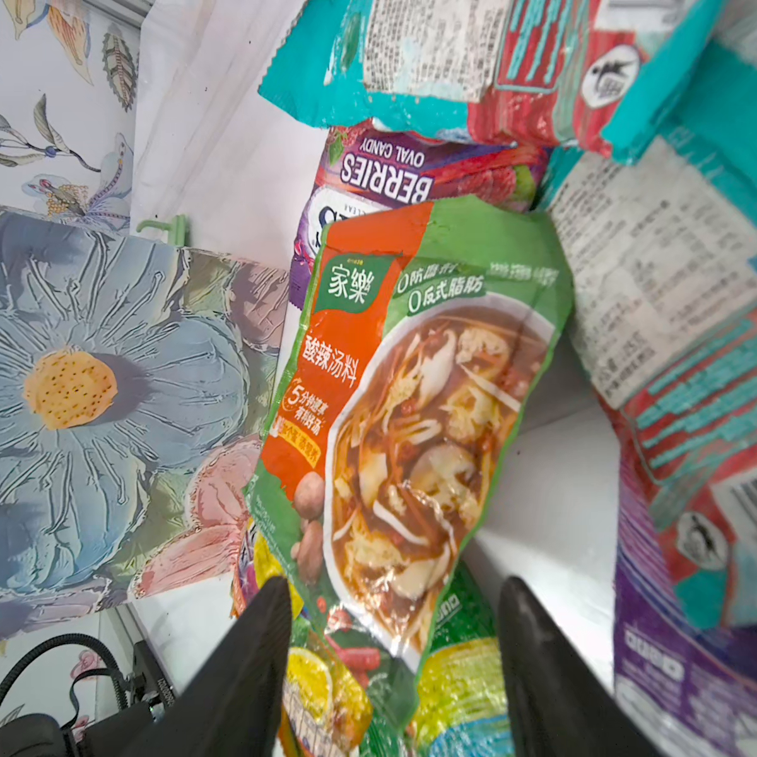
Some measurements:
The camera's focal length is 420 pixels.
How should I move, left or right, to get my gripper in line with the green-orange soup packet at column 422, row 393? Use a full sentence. Measured against the claw, the green-orange soup packet at column 422, row 393 lies right.
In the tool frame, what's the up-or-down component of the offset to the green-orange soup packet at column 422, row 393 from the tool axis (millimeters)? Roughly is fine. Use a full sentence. Relative to where the jaws point in the wrist view, the green-orange soup packet at column 422, row 393 is 19 mm up.
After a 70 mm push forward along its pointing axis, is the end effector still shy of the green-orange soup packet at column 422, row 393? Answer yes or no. No.
